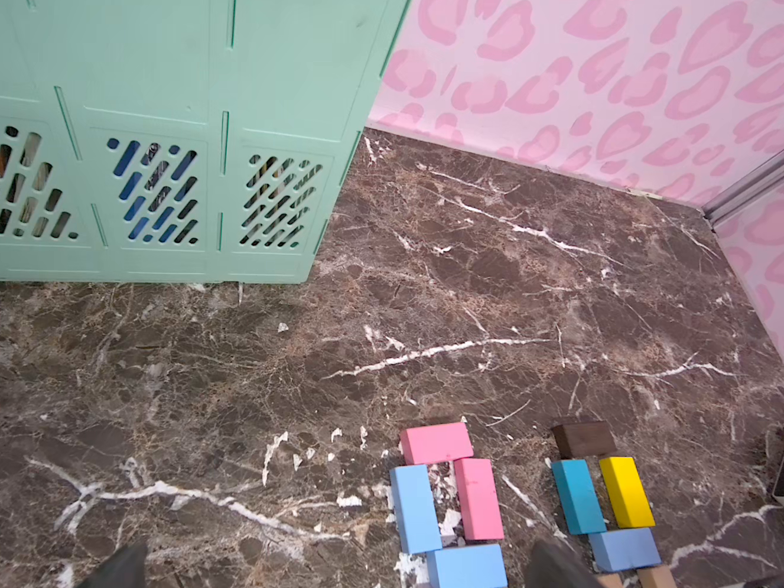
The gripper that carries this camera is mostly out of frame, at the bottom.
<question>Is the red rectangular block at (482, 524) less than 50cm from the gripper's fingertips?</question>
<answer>yes</answer>
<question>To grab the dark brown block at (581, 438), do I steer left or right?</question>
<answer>right</answer>
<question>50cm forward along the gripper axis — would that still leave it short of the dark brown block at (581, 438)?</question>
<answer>no</answer>
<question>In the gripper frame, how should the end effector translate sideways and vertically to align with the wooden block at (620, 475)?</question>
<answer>right: 27.4cm; down: 19.5cm</answer>
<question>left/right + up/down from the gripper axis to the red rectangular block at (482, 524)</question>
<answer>right: 11.8cm; down: 18.4cm</answer>
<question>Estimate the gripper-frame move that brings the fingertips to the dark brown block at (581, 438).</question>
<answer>right: 24.5cm; down: 17.4cm; forward: 25.1cm</answer>
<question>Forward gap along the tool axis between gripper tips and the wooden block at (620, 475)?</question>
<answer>22.5cm</answer>
